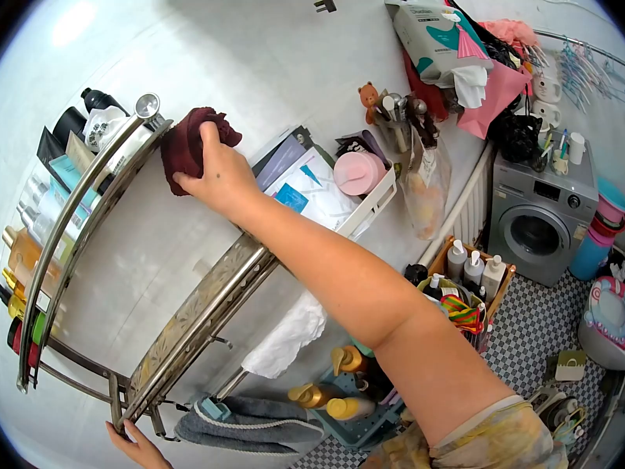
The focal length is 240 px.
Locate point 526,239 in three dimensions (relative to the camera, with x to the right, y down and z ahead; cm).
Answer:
(118.4, 1.1, 93.8)

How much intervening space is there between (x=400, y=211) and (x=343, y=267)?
50.4 centimetres

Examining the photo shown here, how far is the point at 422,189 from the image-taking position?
0.491m

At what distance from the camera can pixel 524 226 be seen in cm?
90.7

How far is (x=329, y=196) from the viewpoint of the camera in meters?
0.412

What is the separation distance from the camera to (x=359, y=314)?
0.201 meters

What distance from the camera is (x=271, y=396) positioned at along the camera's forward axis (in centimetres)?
60.9

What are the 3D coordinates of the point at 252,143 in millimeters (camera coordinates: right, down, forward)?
(-100, -152, 375)

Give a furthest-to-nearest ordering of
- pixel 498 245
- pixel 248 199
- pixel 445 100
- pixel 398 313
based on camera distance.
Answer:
pixel 498 245, pixel 445 100, pixel 248 199, pixel 398 313

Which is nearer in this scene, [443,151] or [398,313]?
[398,313]

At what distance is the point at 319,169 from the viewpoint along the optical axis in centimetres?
41.3

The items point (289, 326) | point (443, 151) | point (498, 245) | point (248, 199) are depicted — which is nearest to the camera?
point (248, 199)

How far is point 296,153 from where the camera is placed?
0.409 metres

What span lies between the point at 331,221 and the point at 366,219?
0.239 feet

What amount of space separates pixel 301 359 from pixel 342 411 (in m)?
0.235

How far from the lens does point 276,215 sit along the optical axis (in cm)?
22.8

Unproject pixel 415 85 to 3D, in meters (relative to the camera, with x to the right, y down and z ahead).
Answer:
(0.272, -0.404, 0.511)

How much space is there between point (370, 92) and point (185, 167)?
0.447m

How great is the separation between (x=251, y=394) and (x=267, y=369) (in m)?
0.336

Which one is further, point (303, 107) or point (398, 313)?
point (303, 107)

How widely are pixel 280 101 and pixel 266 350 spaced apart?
0.417 meters

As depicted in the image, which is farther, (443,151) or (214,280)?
(443,151)

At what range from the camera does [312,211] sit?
400mm
